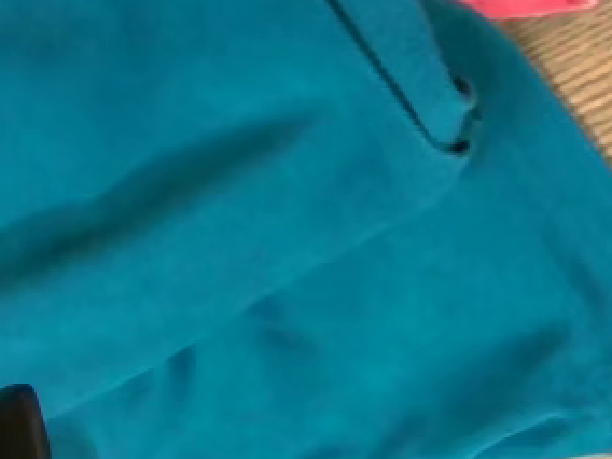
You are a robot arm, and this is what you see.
So how far away from us is point (326, 291) in this picture?
a: 505mm
b: 248mm

b

So how far away from us is the blue shirt at (296, 50) in this picture?
a: 186mm
b: 104mm

a

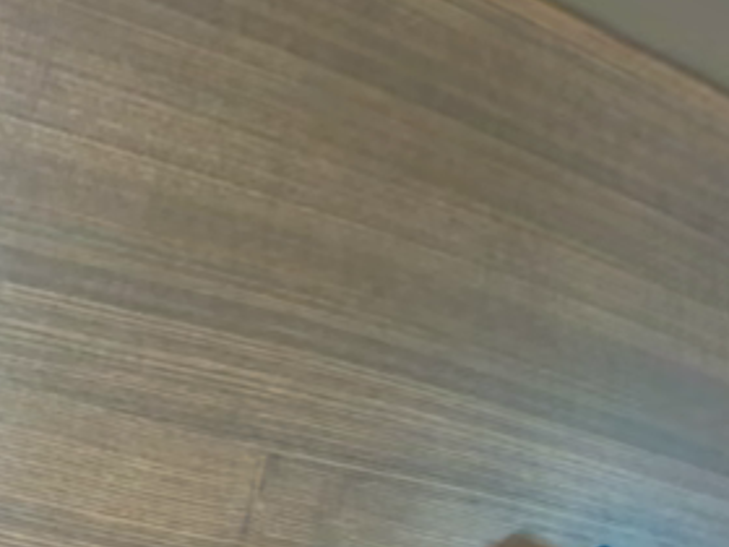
So how far away from us is point (27, 381) in this picture?
a: 544mm
b: 315mm

b

So how far away from us is point (6, 339) in this picture?
a: 1239mm
b: 625mm
c: 315mm

c

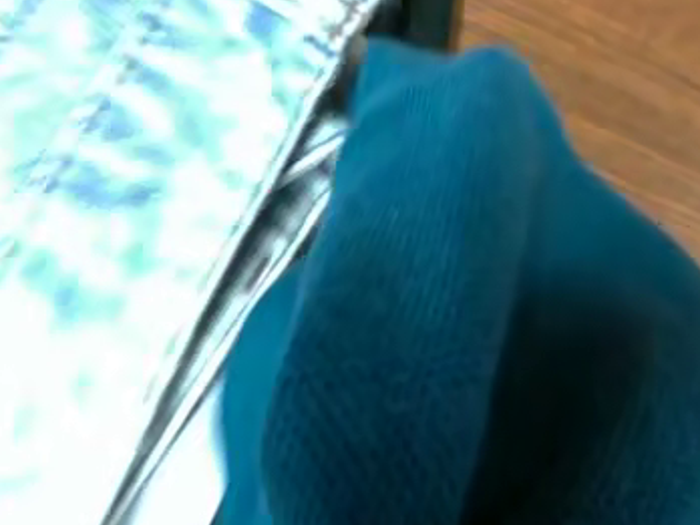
So how far away from us is point (47, 13) in this picture?
a: 30mm
b: 295mm
c: 138mm
d: 65mm

c

So how far away from us is point (620, 113) in this picture?
a: 60mm
b: 115mm
c: 218mm
d: 32mm

c

